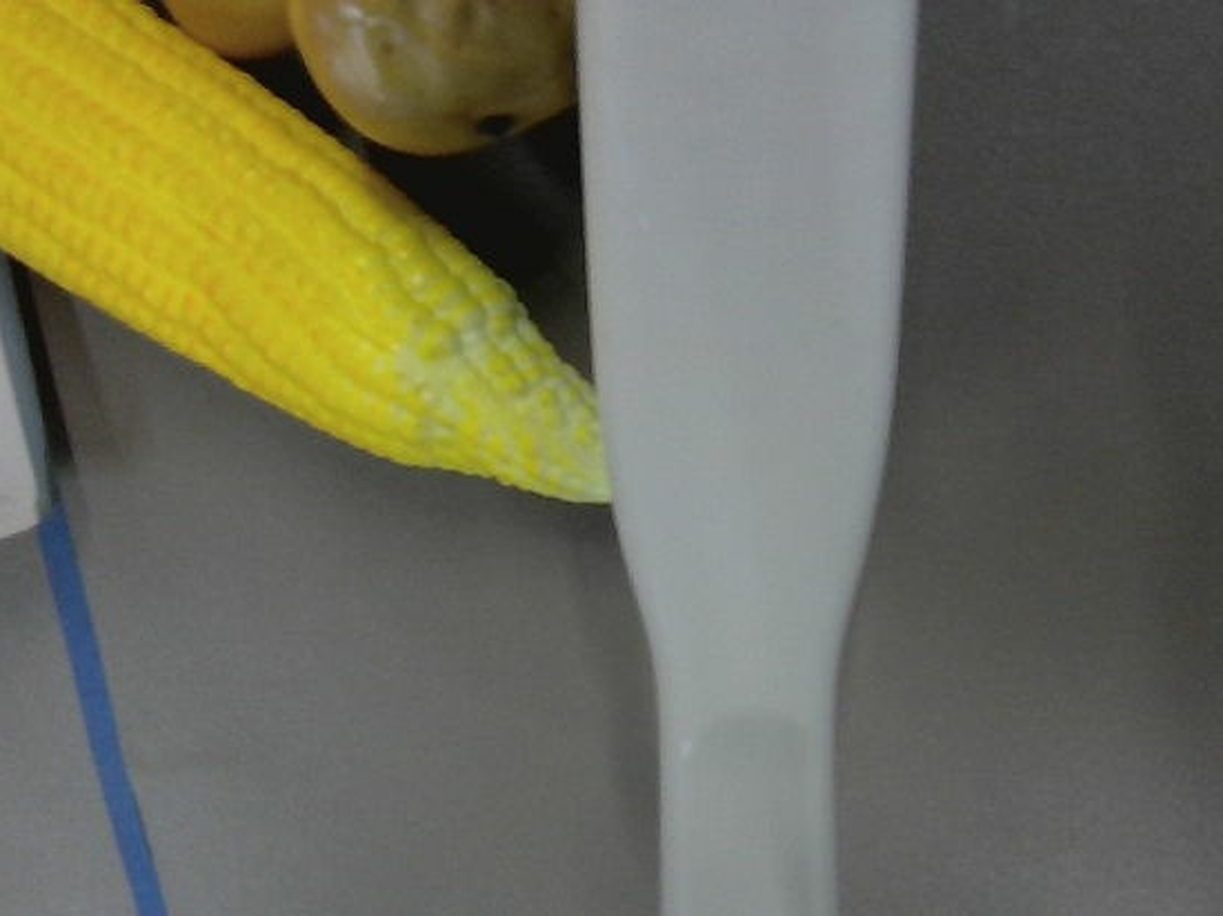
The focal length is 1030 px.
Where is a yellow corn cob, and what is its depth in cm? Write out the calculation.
Position in the image: (114, 156)
Edge pixels: (200, 363), (341, 147)
Apparent size = √((341 − 200)² + (363 − 147)²) = 258 px
Actual size ≈ 4.3 cm
Depth = focal length × actual size ÷ apparent size = 1030 × 4.3 ÷ 258 = 17.2 cm
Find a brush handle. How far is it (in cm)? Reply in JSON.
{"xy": [741, 121], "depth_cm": 10.1}
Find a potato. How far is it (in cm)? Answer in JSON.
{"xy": [425, 76], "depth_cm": 13.8}
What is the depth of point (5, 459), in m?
0.24
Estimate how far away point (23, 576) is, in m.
0.25
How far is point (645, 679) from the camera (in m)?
0.21
